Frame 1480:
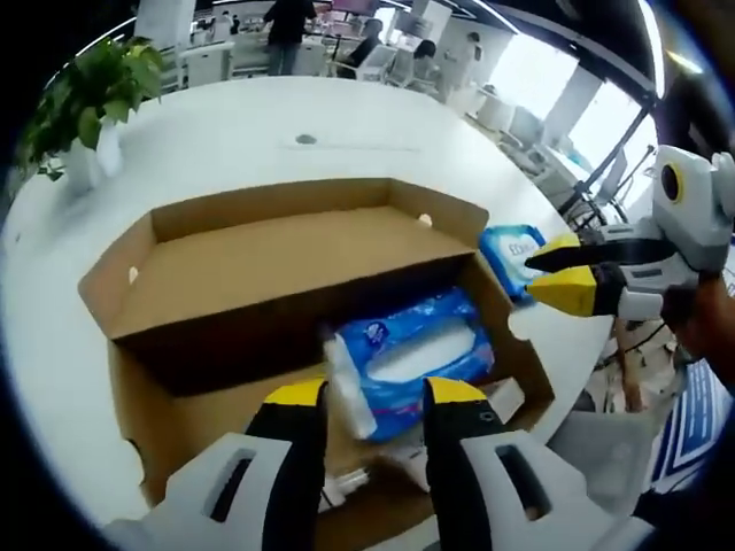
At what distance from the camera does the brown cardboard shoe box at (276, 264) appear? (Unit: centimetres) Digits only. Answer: 16.2
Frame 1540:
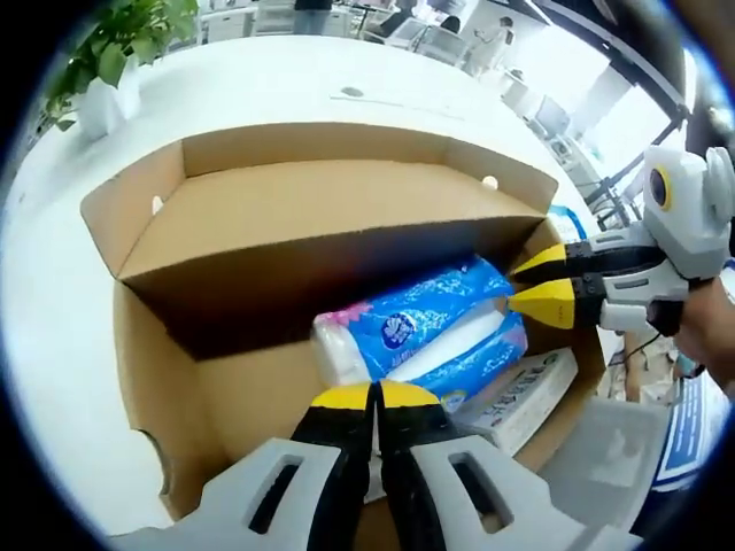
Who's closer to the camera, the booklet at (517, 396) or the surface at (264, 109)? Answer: booklet at (517, 396)
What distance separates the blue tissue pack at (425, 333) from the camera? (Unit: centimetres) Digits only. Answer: 13.3
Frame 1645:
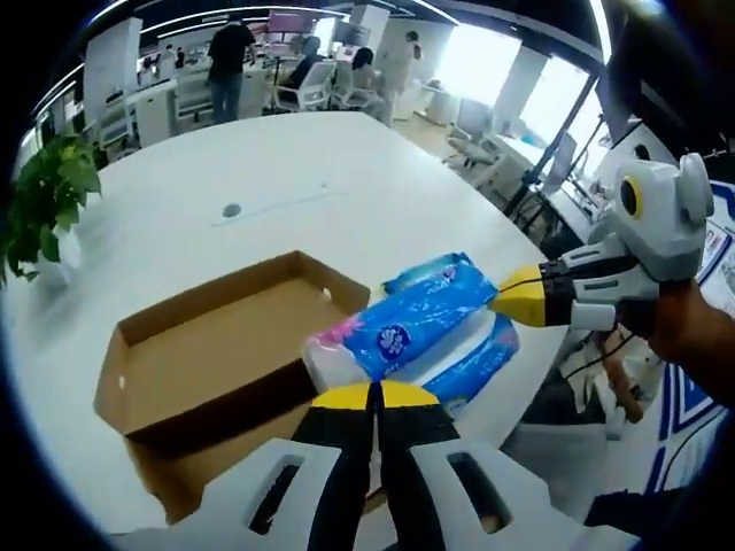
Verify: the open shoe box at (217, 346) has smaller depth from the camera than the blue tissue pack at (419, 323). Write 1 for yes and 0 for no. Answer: 0
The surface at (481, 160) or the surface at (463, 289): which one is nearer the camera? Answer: surface at (463, 289)
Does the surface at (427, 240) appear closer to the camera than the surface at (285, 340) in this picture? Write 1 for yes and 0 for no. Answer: 0
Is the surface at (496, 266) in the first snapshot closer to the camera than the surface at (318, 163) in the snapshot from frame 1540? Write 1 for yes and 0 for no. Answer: 0
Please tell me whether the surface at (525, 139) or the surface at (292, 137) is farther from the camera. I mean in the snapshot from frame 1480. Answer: surface at (525, 139)
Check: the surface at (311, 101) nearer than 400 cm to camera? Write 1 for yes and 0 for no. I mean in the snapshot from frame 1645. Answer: 1
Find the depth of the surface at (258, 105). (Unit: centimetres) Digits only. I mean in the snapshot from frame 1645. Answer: 209.8
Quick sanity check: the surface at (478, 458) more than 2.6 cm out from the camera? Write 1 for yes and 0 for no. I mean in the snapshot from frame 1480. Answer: 1
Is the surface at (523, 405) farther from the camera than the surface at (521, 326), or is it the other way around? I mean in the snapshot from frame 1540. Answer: surface at (521, 326)
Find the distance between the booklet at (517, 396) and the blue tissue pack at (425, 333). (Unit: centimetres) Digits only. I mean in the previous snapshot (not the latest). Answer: 8.8
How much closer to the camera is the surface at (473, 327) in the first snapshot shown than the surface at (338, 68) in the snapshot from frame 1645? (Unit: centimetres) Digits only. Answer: 187.3
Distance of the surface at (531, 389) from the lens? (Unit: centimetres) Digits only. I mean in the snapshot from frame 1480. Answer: 15.9
